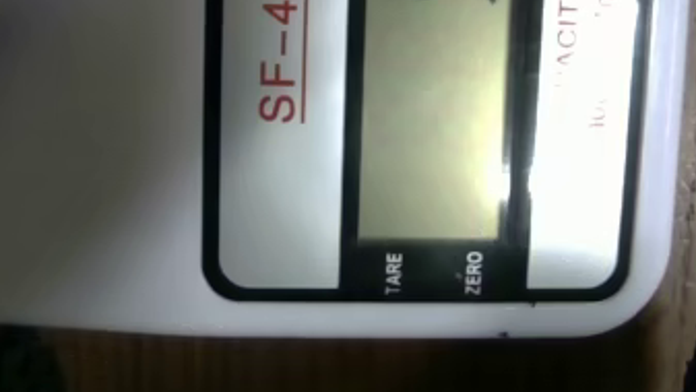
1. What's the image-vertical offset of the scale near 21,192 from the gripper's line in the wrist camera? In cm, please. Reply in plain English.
The vertical component of the scale near 21,192's offset from the gripper axis, in the wrist image, is 2.7 cm up.
